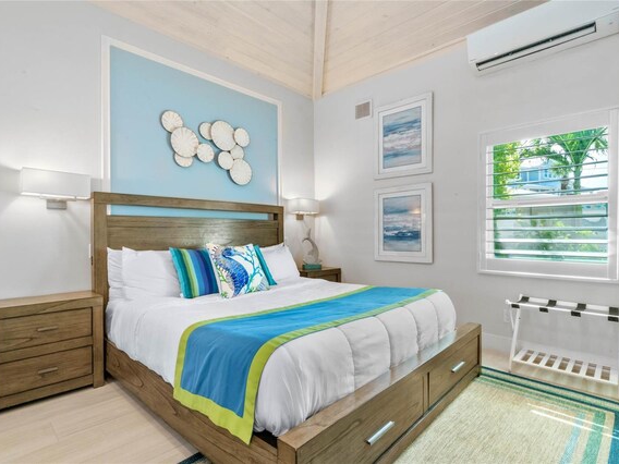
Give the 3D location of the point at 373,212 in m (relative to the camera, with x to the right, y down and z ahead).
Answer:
(0.73, -0.22, 4.03)

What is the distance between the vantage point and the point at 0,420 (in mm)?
1978

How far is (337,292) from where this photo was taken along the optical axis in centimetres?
268

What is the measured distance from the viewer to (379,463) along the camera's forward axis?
153 cm

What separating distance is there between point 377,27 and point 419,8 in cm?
44

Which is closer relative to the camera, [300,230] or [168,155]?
[168,155]

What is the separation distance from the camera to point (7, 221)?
2.38 meters

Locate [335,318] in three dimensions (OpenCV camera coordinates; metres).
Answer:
(0.13, 0.45, 1.80)

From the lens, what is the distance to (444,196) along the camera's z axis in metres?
3.50

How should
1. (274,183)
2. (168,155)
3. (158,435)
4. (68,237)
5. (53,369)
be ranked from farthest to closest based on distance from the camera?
1. (274,183)
2. (168,155)
3. (68,237)
4. (53,369)
5. (158,435)

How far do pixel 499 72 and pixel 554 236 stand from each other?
1.52 m

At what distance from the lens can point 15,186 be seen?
243 cm

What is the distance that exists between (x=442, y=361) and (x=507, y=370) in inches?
40.3

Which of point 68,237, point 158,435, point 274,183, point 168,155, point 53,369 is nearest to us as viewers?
point 158,435

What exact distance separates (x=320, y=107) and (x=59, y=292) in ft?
11.7

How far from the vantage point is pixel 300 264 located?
4362 millimetres

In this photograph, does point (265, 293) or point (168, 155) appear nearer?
point (265, 293)

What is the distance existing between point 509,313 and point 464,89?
6.89 feet

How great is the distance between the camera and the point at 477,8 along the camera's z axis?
3.08 meters

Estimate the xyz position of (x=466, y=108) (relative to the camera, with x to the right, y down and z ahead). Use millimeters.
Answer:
(1499, -1179, 3355)

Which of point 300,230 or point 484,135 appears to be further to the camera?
point 300,230

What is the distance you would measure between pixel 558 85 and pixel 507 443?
2.71 meters

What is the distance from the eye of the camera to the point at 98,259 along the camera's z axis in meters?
2.64
